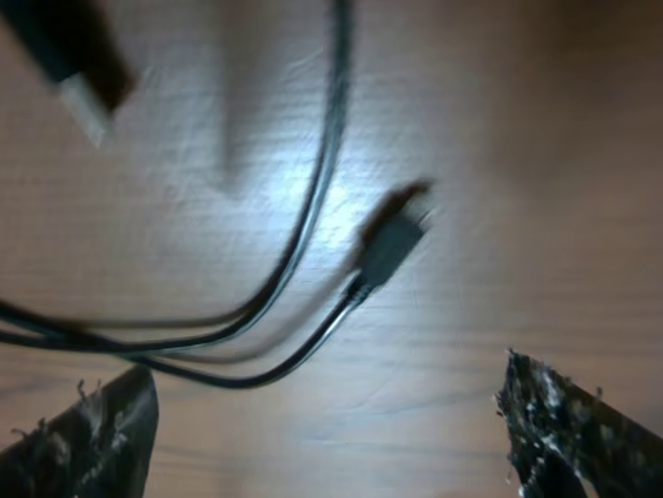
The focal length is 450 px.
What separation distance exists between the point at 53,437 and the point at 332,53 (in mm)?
85

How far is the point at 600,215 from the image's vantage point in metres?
0.117

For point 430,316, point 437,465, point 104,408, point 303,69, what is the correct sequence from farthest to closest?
point 437,465
point 430,316
point 303,69
point 104,408

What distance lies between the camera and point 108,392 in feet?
0.260

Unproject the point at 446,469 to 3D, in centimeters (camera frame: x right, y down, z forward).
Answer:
(5.5, 10.5, 21.4)

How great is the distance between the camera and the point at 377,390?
0.173m

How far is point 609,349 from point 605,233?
0.052 metres

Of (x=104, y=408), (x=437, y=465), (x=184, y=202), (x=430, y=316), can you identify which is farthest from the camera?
(x=437, y=465)

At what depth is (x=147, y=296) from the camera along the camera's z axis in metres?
0.144

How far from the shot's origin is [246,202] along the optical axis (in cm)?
11.9

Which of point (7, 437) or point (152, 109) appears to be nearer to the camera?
point (152, 109)

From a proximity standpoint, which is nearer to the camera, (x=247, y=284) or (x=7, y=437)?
(x=247, y=284)

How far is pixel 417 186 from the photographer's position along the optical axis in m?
0.113

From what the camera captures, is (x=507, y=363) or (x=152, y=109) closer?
(x=152, y=109)

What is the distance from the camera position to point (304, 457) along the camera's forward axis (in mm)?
212

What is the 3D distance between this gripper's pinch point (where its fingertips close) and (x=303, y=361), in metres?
0.068

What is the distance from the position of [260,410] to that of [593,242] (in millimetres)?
137

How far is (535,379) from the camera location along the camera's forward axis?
0.087m

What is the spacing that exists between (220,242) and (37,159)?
0.167 feet

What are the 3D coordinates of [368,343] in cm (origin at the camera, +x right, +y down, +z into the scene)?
(1.2, 3.2, 15.5)

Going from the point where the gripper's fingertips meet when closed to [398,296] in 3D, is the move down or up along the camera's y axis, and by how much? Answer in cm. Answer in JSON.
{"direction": "up", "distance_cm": 2.0}

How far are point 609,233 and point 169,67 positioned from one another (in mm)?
117

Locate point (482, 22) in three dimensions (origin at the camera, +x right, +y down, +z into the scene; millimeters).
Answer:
(30, -45, 88)

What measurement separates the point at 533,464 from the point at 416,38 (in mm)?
86

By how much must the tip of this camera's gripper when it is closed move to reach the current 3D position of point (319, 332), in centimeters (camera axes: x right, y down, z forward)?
(-0.1, -0.6, 5.7)

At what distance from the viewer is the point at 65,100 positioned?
10.2cm

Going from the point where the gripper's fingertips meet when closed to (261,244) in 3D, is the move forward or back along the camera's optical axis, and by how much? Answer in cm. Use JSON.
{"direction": "forward", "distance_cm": 3.3}
